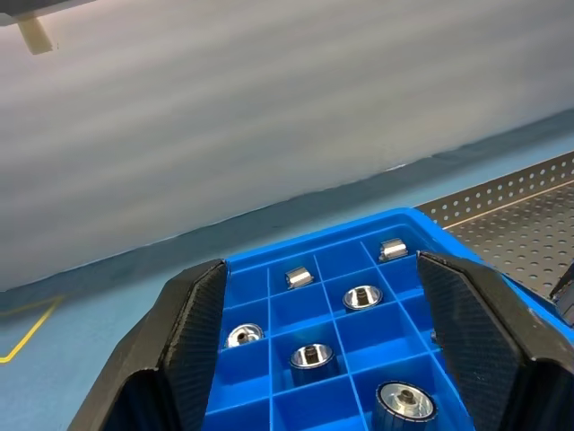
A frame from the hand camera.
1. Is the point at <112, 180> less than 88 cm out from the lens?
Yes.
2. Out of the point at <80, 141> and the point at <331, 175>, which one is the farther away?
The point at <331, 175> is more distant.
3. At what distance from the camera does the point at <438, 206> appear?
42.2 cm, roughly.
